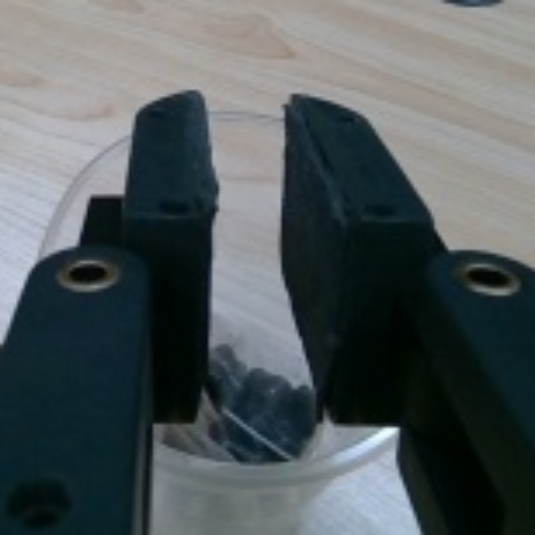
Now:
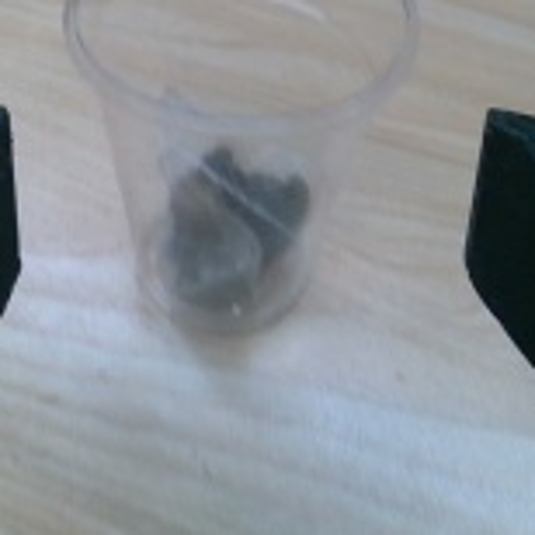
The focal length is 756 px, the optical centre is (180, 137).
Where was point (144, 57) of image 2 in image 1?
hidden
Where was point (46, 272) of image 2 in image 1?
hidden
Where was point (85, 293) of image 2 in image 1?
hidden
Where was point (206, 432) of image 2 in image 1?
out of view
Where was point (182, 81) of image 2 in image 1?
hidden
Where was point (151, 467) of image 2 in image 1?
out of view
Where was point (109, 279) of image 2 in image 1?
hidden
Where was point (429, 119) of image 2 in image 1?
hidden
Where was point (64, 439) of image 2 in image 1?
out of view
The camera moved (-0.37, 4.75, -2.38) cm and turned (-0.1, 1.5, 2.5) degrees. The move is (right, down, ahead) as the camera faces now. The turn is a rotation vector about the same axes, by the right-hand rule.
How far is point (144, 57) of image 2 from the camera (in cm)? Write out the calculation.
In image 1: hidden, so can't triangulate
Depth by eye ≈ 17.9 cm
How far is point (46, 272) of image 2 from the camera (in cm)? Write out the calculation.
In image 1: hidden, so can't triangulate
Depth by eye ≈ 21.8 cm
